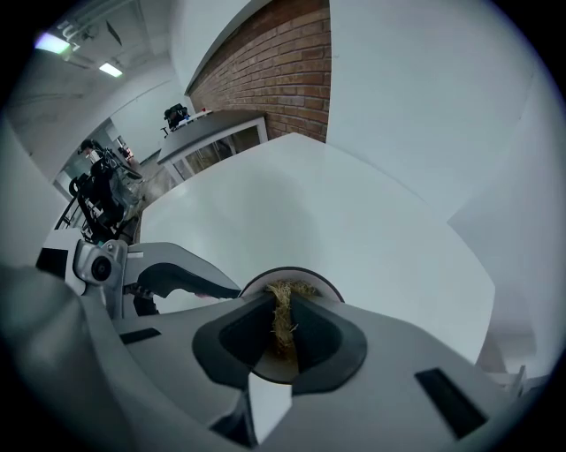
viewer distance to point (291, 224) = 9.2 in
viewer distance to point (346, 209) = 9.5 in
viewer distance to point (261, 199) = 10.7 in
viewer distance to point (323, 184) = 11.2 in
viewer distance to point (269, 214) = 9.8 in
viewer distance to point (238, 121) = 29.0 in
